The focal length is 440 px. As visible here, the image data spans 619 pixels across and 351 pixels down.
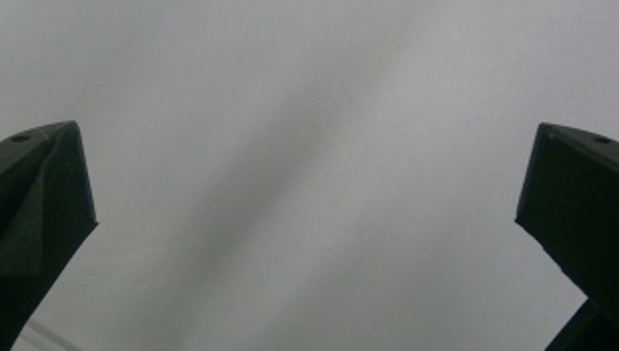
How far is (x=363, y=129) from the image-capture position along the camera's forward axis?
7.09 inches

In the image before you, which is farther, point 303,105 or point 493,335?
point 493,335

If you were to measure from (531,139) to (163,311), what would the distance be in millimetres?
173

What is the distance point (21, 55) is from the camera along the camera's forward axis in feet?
0.511

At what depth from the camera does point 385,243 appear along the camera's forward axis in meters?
0.189

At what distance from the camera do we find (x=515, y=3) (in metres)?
0.182

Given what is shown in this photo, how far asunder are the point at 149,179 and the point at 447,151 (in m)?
0.124

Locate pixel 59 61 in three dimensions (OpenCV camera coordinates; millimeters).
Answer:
(-95, -44, 158)

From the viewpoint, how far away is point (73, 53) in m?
0.158

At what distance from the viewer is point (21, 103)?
158 millimetres

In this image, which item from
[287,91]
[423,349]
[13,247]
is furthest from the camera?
[423,349]

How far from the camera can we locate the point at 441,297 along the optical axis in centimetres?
19.7

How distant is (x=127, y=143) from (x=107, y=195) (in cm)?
2.2

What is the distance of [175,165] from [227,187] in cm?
2.3

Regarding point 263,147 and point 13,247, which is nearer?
point 13,247

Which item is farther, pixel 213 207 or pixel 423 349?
pixel 423 349

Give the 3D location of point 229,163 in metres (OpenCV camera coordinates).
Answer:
(-0.032, -0.005, 0.174)

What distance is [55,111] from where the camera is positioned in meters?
0.161

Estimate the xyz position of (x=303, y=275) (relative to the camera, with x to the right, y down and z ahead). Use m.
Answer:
(-0.003, 0.042, 0.186)

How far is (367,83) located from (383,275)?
0.082m

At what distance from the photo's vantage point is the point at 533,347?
20.7 cm

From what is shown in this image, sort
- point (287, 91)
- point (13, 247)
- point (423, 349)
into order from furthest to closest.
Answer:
1. point (423, 349)
2. point (287, 91)
3. point (13, 247)

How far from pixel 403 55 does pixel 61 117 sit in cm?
13.8
